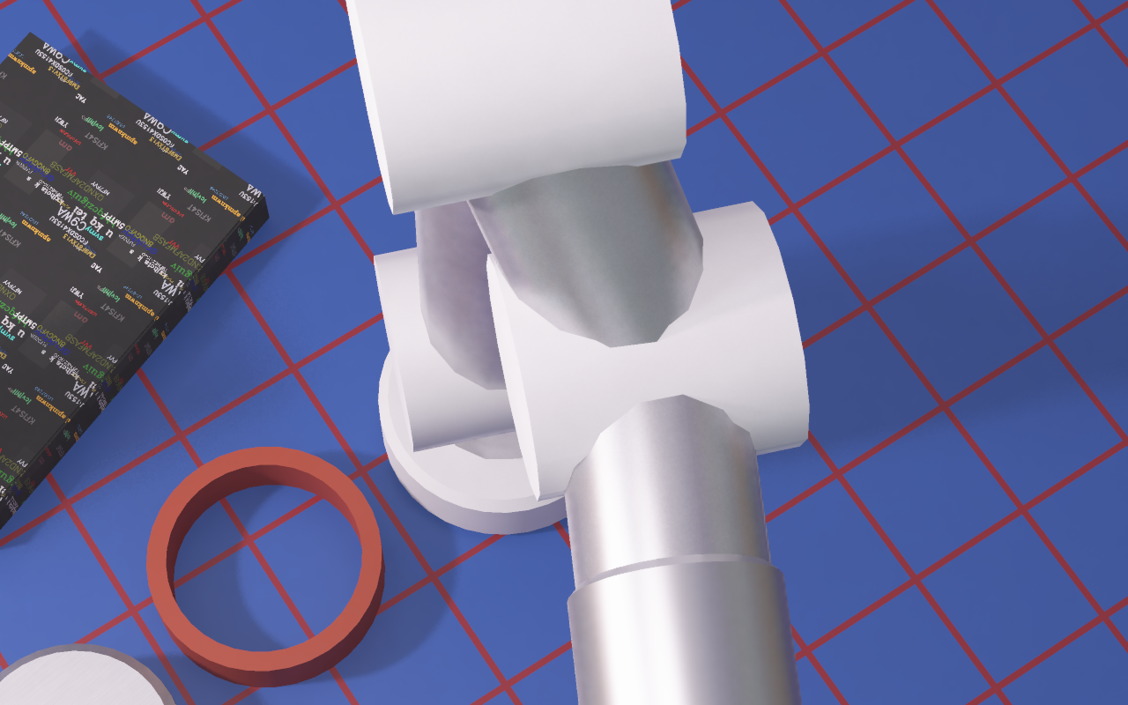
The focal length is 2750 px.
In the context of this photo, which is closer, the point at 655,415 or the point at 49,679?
the point at 655,415

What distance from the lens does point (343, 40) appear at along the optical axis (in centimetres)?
117.7

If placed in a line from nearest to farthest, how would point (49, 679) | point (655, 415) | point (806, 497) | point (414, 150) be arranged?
point (414, 150)
point (655, 415)
point (49, 679)
point (806, 497)

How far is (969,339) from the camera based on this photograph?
1127 mm

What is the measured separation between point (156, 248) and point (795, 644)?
0.30 m

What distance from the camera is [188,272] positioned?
1112 millimetres

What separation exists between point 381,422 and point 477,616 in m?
0.09

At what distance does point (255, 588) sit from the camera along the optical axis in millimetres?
1086

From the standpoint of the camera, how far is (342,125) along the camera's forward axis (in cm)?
116.2

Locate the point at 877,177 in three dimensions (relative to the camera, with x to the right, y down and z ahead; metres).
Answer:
(0.132, -0.073, 1.155)

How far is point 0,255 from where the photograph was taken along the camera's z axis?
1.11m

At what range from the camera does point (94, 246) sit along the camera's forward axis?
3.660 feet

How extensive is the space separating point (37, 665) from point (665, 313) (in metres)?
0.37

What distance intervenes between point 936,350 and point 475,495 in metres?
0.20

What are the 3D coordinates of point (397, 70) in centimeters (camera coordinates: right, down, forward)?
(-4.3, -7.3, 70.8)

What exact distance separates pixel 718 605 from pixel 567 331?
0.290 ft

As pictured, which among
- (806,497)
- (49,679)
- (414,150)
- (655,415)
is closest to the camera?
(414,150)

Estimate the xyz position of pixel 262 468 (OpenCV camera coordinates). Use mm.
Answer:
(-119, 46, 1083)

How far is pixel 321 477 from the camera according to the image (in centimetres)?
107.8

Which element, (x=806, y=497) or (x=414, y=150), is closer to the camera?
(x=414, y=150)

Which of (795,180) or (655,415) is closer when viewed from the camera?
(655,415)

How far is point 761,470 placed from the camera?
1106 mm

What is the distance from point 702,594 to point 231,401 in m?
0.40
